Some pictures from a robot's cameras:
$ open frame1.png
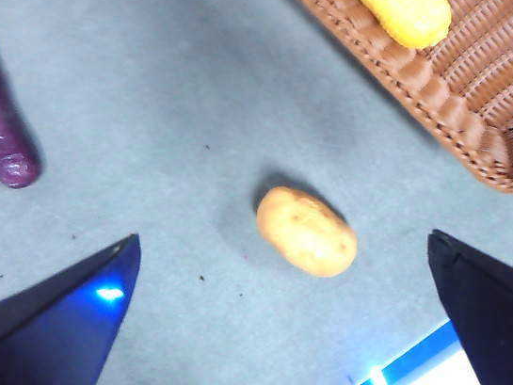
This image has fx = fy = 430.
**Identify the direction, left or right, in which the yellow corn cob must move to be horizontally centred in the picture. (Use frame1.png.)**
Left.

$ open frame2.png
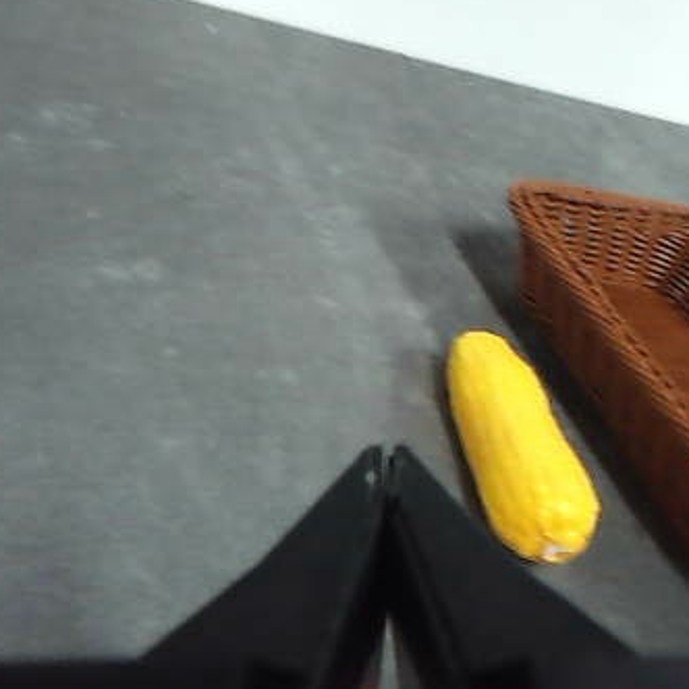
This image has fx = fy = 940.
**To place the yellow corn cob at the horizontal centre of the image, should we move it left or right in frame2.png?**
Left.

